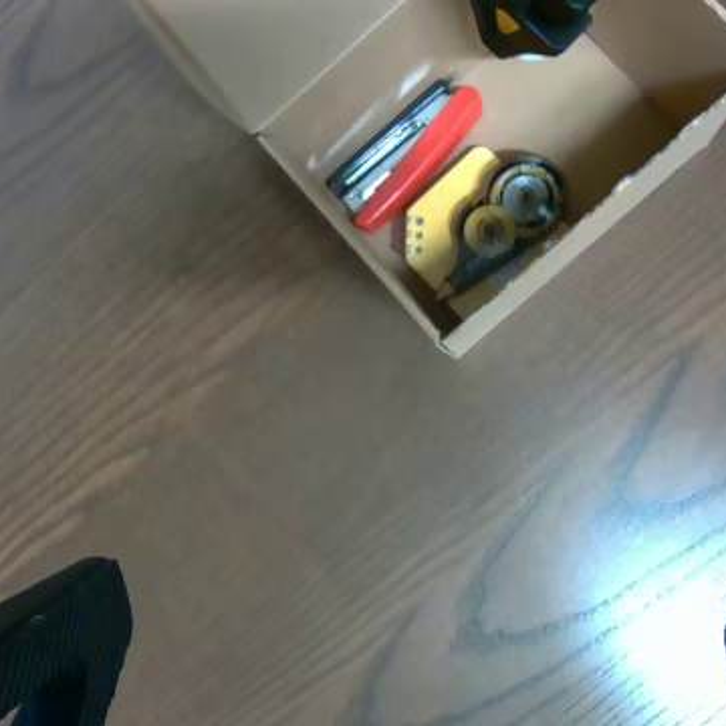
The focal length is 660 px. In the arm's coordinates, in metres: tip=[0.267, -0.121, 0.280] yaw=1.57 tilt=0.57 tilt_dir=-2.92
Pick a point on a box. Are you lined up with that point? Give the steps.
Box: at (307, 69)
Spot straight below the gripper: (490, 472)
Error right in the picture ≈ -0.081 m
Error up in the picture ≈ 0.193 m
Picture right, in the arm's axes = (cos(yaw), sin(yaw)) = (cos(1.57), sin(1.57)) = (0.001, 1.000)
Picture up, in the arm's axes = (-sin(yaw), cos(yaw)) = (-1.000, 0.001)
Move = error right × picture right + error up × picture up = -0.081 × (0.001, 1.000) + 0.193 × (-1.000, 0.001) = (-0.193, -0.081) m
New position = tip + move = (0.267, -0.121) + (-0.193, -0.081) = (0.074, -0.202) m
Distance to move = √((-0.193)² + (-0.081)²) = 0.209 m
Lined up (within 0.02 m)? 0.209 ≥ 0.02, so no
